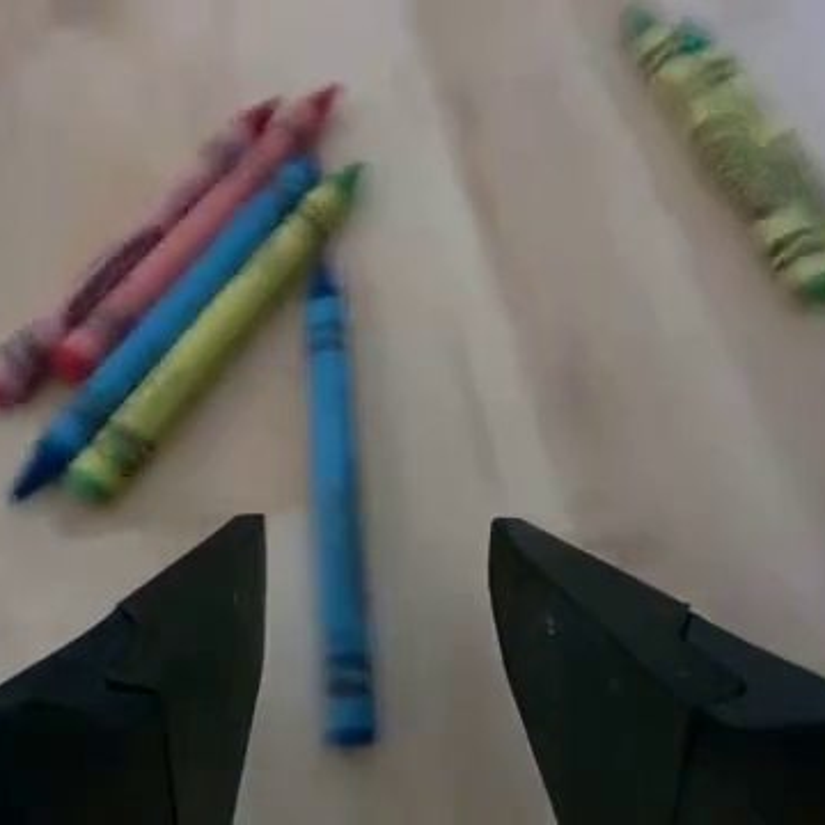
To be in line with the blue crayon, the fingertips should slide 0.6 cm to the left.
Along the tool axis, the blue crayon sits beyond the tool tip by 1.9 cm.
